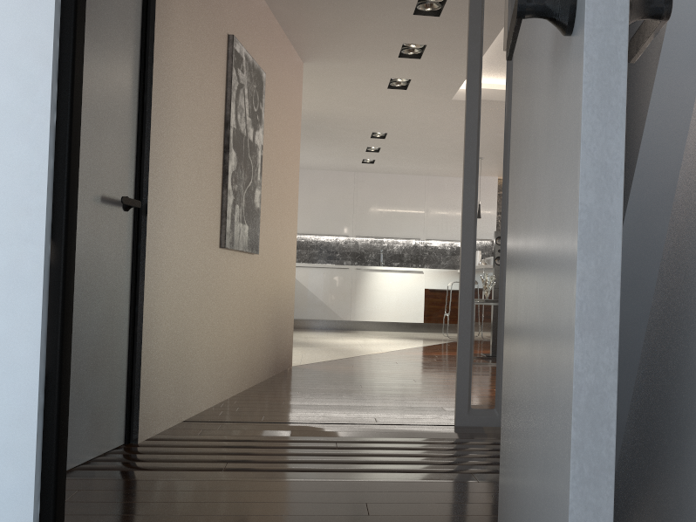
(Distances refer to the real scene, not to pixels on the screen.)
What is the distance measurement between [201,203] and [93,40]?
1198 mm

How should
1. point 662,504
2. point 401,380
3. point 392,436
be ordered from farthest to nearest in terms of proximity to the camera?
point 401,380 > point 392,436 > point 662,504

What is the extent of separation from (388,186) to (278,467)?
9.70 metres

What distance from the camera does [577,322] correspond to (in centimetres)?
68

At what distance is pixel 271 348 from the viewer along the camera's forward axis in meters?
5.57

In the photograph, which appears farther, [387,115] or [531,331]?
[387,115]

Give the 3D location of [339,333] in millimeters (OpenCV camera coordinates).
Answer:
(-112, 1034, 10896)

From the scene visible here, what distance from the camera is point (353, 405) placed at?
4.34 metres

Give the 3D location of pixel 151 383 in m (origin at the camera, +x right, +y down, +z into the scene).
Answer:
(-0.83, 0.52, 3.31)

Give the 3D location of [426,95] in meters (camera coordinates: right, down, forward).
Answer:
(0.75, -1.56, 7.24)

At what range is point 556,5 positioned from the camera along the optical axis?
2.49ft

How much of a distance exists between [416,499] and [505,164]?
1.95 metres

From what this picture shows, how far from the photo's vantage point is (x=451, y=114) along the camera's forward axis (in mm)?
7972

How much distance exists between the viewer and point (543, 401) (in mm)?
892

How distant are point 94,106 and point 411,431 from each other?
1951 millimetres

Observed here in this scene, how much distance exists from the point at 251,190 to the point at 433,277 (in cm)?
743

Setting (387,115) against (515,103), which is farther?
(387,115)

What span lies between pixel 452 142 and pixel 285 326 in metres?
4.34

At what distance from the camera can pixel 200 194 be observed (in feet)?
12.7

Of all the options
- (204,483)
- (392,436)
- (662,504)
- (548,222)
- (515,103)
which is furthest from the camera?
(392,436)

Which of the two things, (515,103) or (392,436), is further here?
(392,436)

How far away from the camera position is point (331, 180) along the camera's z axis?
12.2 m

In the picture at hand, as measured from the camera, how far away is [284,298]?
5.97 m
